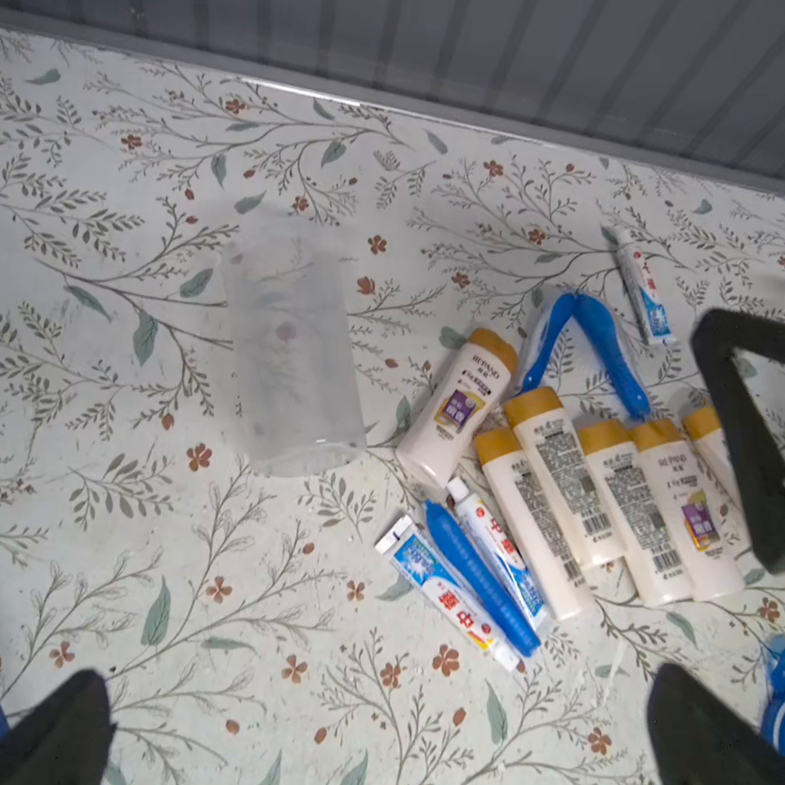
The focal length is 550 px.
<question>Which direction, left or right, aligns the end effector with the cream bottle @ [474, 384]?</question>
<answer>Going by the photo, right.</answer>
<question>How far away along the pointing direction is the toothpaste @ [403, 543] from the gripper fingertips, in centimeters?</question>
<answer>That'd be 21.2 cm.</answer>
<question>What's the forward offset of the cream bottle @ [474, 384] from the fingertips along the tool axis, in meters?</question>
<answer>About 0.284 m, forward only.</answer>
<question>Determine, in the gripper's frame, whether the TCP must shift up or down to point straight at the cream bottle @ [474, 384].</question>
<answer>In the tool frame, pointing straight at the cream bottle @ [474, 384] requires the gripper to move down.</answer>
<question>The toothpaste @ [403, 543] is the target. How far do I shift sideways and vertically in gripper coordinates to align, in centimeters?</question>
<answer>The in-plane displacement from the gripper axis to the toothpaste @ [403, 543] amounts to 2.1 cm right and 16.1 cm down.</answer>
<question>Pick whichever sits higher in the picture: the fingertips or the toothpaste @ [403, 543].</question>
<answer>In the picture, the toothpaste @ [403, 543] appears higher than the fingertips.</answer>
